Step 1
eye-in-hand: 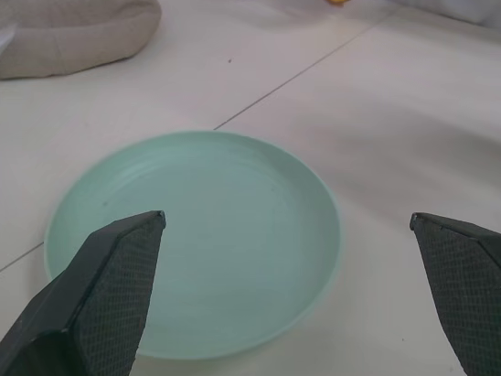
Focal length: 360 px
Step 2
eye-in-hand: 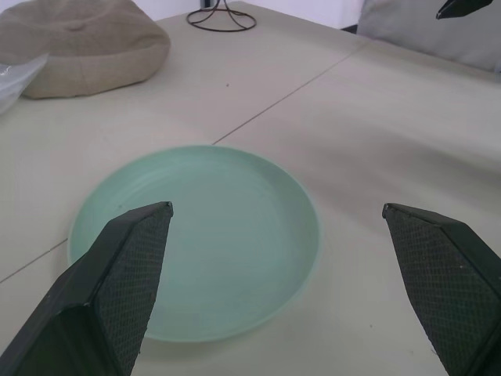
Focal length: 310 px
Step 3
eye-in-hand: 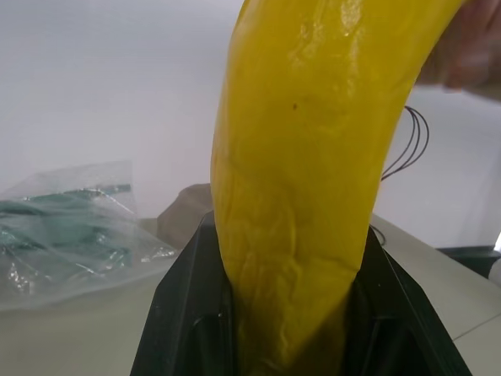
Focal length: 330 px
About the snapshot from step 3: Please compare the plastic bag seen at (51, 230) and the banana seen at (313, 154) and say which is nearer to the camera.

the banana

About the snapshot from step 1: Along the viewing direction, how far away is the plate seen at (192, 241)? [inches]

9.9 inches

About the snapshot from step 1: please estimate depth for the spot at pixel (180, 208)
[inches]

10.8 inches

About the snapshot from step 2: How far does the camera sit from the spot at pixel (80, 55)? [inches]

16.9 inches

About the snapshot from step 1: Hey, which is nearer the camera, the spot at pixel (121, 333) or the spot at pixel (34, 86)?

the spot at pixel (121, 333)

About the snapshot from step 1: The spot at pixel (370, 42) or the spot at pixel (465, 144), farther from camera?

the spot at pixel (370, 42)

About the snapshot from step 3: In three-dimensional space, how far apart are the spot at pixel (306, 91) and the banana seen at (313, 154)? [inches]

0.4 inches

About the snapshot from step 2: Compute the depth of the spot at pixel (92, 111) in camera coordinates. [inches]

15.8 inches

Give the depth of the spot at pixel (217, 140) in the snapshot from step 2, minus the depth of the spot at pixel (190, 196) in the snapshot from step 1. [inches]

3.3 inches

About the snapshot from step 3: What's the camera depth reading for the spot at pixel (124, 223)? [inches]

18.1 inches

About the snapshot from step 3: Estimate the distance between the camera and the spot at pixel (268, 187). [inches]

2.1 inches

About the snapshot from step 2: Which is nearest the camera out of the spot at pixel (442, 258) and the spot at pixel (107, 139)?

the spot at pixel (442, 258)

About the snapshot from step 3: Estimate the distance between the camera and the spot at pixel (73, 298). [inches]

14.7 inches

